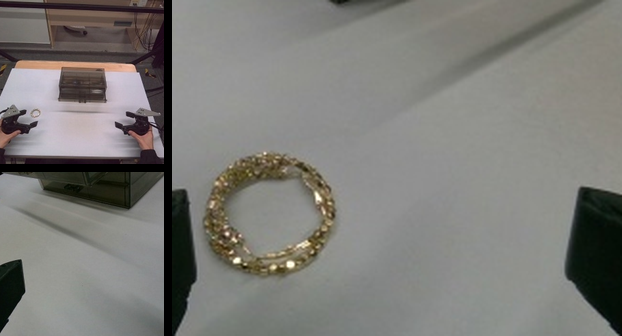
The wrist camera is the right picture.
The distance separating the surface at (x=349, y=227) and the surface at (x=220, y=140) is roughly 6.6 centimetres.
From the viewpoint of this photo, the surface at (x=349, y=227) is 15.1 centimetres away.
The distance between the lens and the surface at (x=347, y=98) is 19.7 centimetres.
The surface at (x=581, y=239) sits 9.3 centimetres from the camera.
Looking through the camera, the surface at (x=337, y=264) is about 14.1 centimetres away.
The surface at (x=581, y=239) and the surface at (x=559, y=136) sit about 12.7 centimetres from each other.
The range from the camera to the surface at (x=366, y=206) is 15.9 centimetres.
